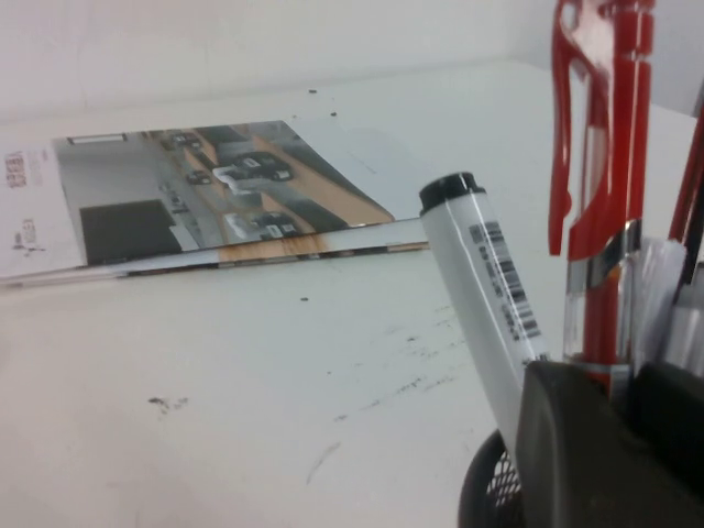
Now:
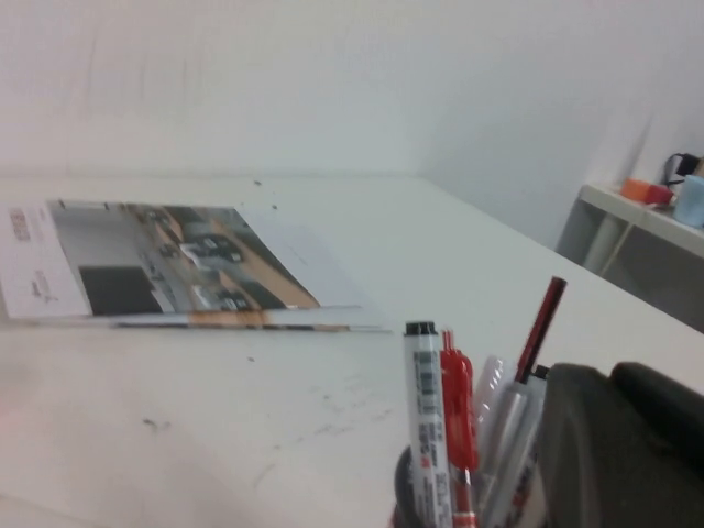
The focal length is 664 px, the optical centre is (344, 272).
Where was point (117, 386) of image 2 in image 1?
[114, 355]
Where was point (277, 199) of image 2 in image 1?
[337, 106]
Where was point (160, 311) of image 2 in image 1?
[178, 251]
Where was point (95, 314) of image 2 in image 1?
[91, 263]
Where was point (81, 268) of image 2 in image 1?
[83, 211]
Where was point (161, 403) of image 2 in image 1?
[175, 372]
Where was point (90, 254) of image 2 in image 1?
[98, 193]
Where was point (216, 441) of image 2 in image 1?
[252, 421]
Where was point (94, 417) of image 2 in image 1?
[76, 403]
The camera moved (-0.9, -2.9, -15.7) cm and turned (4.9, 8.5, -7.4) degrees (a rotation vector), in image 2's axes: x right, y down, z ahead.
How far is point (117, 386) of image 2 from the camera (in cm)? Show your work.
In image 1: (114, 355)
Lens distortion: small
With the camera's turn undone = (114, 355) rotated by (-4.9, -8.5, 7.4) degrees = (-21, 381)
Parallax in x = -21 - 117 = -138 px
Pixels from centre = -21 - 344 = -365 px
Depth = (focal length × move right - pixels from centre × move ahead) / parallax = (664 × (-0.9) - (-365) × (-15.7)) / (-138) = (-597.6 - 5730.5) / (-138) = -6328.1 / (-138) = 45.9 cm
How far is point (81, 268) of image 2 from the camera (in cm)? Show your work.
In image 1: (83, 211)
Lens distortion: small
With the camera's turn undone = (83, 211) rotated by (-4.9, -8.5, 7.4) degrees = (-29, 224)
Parallax in x = -29 - 81 = -110 px
Pixels from centre = -29 - 344 = -373 px
Depth = (focal length × move right - pixels from centre × move ahead) / parallax = (664 × (-0.9) - (-373) × (-15.7)) / (-110) = (-597.6 - 5856.1) / (-110) = -6453.7 / (-110) = 58.7 cm
